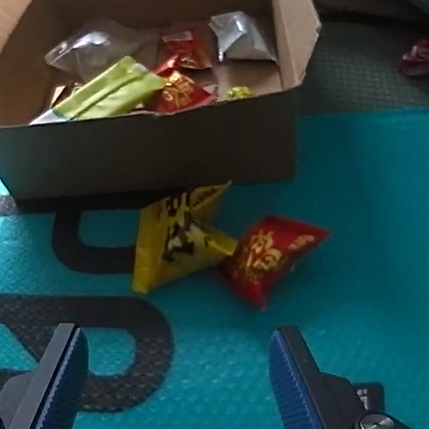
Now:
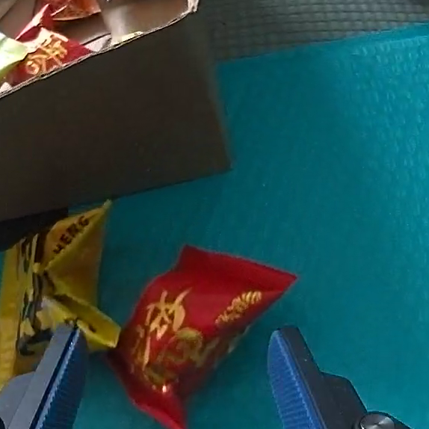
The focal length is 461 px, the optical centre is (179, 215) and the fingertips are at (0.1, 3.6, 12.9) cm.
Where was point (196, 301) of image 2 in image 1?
[278, 236]
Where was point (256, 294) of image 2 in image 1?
[310, 236]
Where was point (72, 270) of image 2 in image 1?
[202, 216]
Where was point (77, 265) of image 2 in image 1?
[205, 214]
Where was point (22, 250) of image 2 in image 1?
[167, 203]
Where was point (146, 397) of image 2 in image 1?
[241, 289]
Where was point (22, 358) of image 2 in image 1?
[167, 265]
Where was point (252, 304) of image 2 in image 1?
[308, 241]
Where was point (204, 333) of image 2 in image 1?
[282, 252]
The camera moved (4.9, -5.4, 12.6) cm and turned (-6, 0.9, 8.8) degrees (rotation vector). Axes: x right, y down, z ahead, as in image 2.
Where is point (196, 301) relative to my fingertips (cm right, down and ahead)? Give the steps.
Same point in image 1: (278, 236)
Lens distortion: small
Without the rotation = (278, 236) rotated by (6, -0.9, -8.8) degrees = (269, 173)
Shift in y = 173 - 301 = -128 px
Pixels from centre = 173 - 215 = -42 px
Depth = (focal length * move down - pixels from centre * move ahead) / shift = (461 * (-5.4) - (-42) * 12.6) / (-128) = (-2489.4 - (-529.2)) / (-128) = -1960.2 / (-128) = 15.3 cm
Right of the camera = (x - centre x) * depth / focal length = (196 - 179) * 15.3 / 461 = 0.6 cm
Down from the camera = (y - centre y) * depth / focal length = (301 - 215) * 15.3 / 461 = 2.9 cm
Offset = (right, down, depth) - fingertips = (0.6, 2.9, 15.3) - (0.1, 3.6, 12.9) = (0.5, -0.7, 2.4) cm
If I closed now, would that point be between the fingertips? no
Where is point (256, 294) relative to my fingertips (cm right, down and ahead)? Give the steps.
Same point in image 1: (310, 236)
Lens distortion: small
Without the rotation = (310, 236) rotated by (6, -0.9, -8.8) degrees = (301, 168)
Shift in y = 168 - 294 = -126 px
Pixels from centre = 168 - 215 = -47 px
Depth = (focal length * move down - pixels from centre * move ahead) / shift = (461 * (-5.4) - (-47) * 12.6) / (-126) = (-2489.4 - (-592.2)) / (-126) = -1897.2 / (-126) = 15.1 cm
Right of the camera = (x - centre x) * depth / focal length = (256 - 179) * 15.1 / 461 = 2.5 cm
Down from the camera = (y - centre y) * depth / focal length = (294 - 215) * 15.1 / 461 = 2.6 cm
Offset = (right, down, depth) - fingertips = (2.5, 2.6, 15.1) - (0.1, 3.6, 12.9) = (2.4, -1.0, 2.2) cm
If I closed now, would that point be between the fingertips? no
